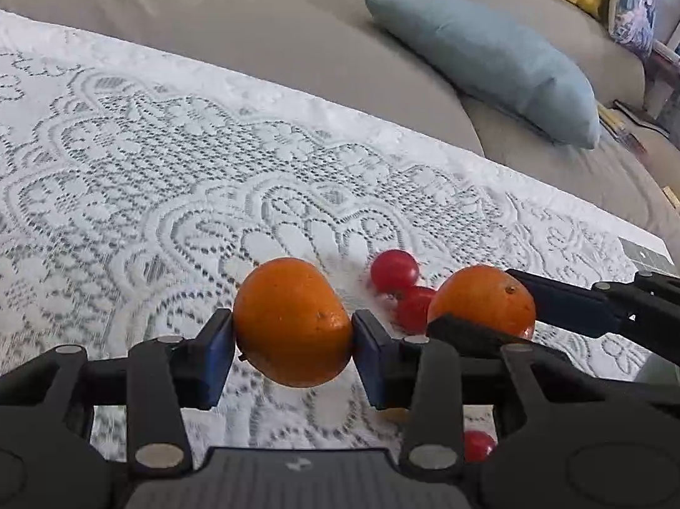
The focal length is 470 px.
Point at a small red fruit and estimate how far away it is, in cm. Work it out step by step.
Pixel: (394, 267)
Opposite edges: (370, 274), (419, 267)
Size in the image = √((419 - 370)² + (274 - 267)²) = 49 px
Actual size ≈ 3.1 cm
Depth = focal length · actual size / size in the image = 470 · 3.1 / 49 = 29.7 cm
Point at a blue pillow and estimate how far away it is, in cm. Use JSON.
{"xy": [487, 57], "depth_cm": 67.3}
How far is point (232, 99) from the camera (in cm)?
41.6
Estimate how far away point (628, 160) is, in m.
0.847
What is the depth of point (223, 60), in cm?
48.5
